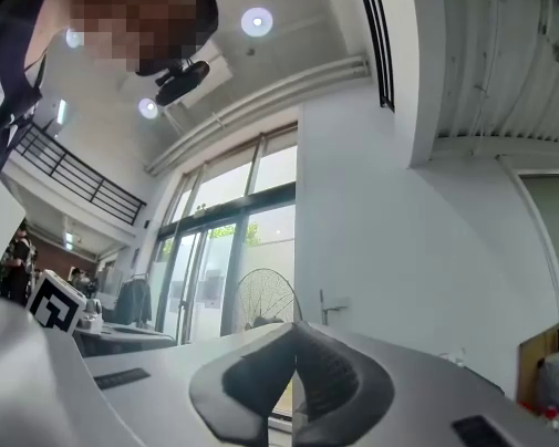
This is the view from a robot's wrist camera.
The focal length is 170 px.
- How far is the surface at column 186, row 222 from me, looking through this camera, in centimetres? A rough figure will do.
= 307
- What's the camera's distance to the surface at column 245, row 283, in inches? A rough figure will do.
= 75
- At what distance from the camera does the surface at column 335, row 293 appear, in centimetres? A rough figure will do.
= 116
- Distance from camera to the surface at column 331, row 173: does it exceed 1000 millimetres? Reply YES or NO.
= YES.
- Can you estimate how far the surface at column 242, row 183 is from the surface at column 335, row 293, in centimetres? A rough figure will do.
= 248
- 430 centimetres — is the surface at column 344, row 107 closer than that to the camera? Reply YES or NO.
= YES.
